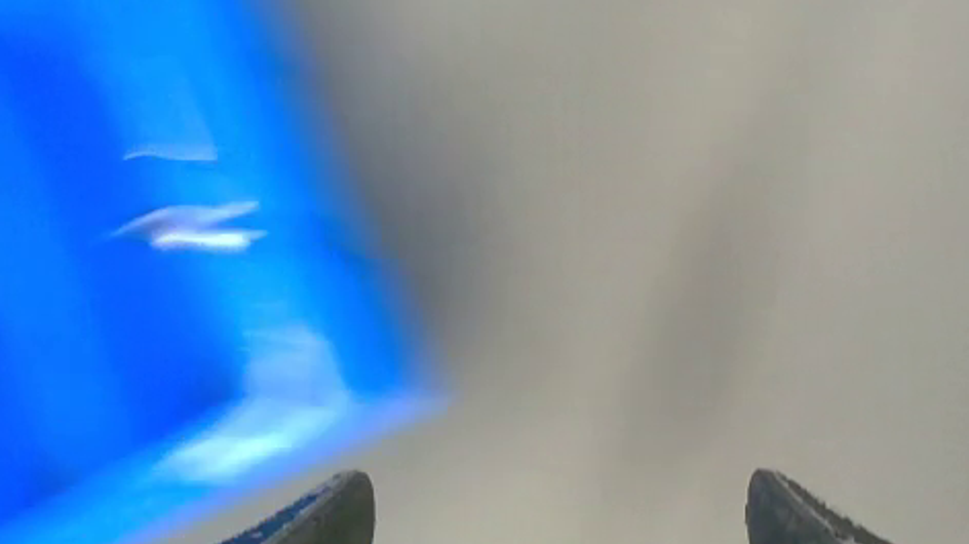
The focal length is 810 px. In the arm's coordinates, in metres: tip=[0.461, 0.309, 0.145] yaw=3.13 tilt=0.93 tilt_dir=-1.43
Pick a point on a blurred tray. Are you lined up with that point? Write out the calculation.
Blurred tray: at (107, 230)
Spot straight below the gripper: (637, 454)
Gap right in the image ~ -0.204 m
Gap up in the image ~ 0.083 m
Image right, in the arm's axes = (cos(yaw), sin(yaw)) = (cos(3.13), sin(3.13)) = (-1.000, 0.012)
Image up, in the arm's axes = (-sin(yaw), cos(yaw)) = (-0.012, -1.000)
Move = gap right * image right + gap up * image up = -0.204 * (-1.000, 0.012) + 0.083 * (-0.012, -1.000) = (0.203, -0.085) m
Goal = tip + move = (0.461, 0.309) + (0.203, -0.085) = (0.664, 0.224) m
Distance to move = sqrt(0.203**2 + (-0.085)**2) = 0.220 m
Lined up (within 0.02 m)? 0.220 >= 0.02, so no
